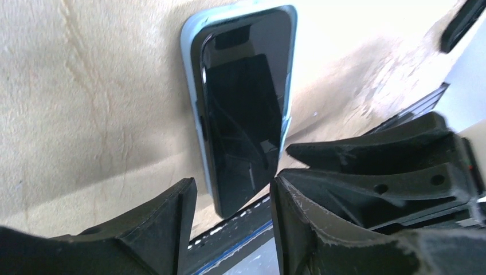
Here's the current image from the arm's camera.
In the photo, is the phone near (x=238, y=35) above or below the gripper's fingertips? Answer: Above
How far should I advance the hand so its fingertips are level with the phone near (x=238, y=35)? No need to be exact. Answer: About 0.04 m
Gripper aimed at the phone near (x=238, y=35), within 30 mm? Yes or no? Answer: No
